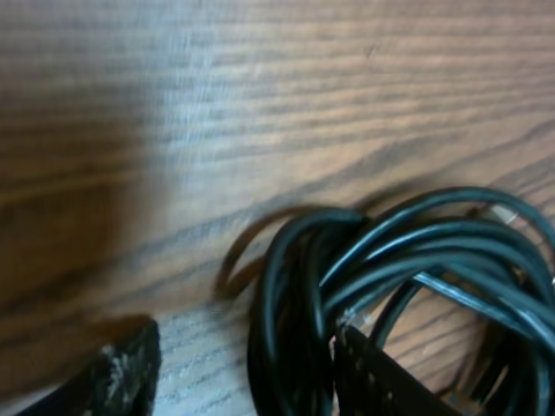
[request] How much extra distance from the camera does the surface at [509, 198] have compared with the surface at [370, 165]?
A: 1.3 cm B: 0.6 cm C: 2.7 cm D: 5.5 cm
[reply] C
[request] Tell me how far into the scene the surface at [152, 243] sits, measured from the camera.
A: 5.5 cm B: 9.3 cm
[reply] B
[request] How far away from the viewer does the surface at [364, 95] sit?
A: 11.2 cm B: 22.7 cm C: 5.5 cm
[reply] A
